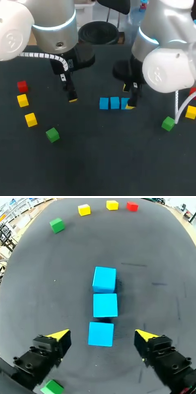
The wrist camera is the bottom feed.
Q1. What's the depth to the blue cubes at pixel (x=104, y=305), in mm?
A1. 119

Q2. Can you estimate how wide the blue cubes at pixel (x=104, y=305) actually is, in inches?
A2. 1.2

